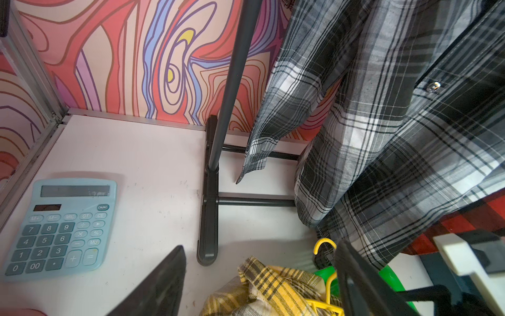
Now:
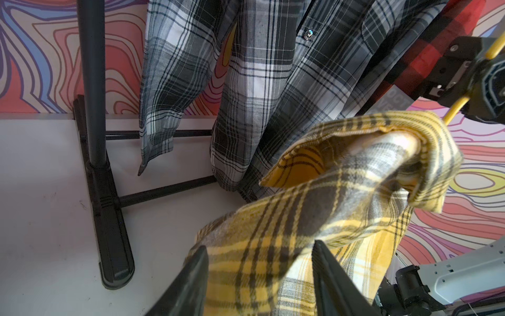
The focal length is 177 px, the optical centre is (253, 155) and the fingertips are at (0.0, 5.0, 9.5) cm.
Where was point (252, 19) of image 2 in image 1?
[361, 77]
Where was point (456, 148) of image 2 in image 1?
out of view
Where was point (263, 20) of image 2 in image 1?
[373, 79]
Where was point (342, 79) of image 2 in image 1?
[483, 143]
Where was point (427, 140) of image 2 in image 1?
out of view
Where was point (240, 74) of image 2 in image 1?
[339, 123]
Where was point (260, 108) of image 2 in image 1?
[355, 157]
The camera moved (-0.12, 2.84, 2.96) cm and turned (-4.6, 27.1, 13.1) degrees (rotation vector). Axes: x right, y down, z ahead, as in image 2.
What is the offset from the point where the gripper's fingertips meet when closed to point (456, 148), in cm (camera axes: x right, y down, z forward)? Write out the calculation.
Same point in image 1: out of view, so can't triangulate
Estimated depth: about 11.4 cm
Right of the camera = (x - centre x) * depth / focal length = (456 - 253) * 11.4 / 177 = 13.1 cm
Down from the camera = (y - centre y) * depth / focal length = (148 - 155) * 11.4 / 177 = -0.5 cm
From the fingertips = (right, down, depth) - fingertips = (13.1, -0.5, 11.4) - (0.0, 5.0, 9.5) = (13.1, -5.5, 1.9) cm
Between the fingers? no
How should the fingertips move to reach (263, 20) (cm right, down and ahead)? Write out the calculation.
Same point in image 1: (373, 79)
Lens distortion: small, but non-square pixels can throw off triangulation
Estimated depth: about 20.9 cm
Right of the camera: about 1.2 cm
Down from the camera: about -15.0 cm
From the fingertips = (right, down, depth) - fingertips = (1.2, -15.0, 20.9) - (0.0, 5.0, 9.5) = (1.2, -20.0, 11.4) cm
Between the fingers? no
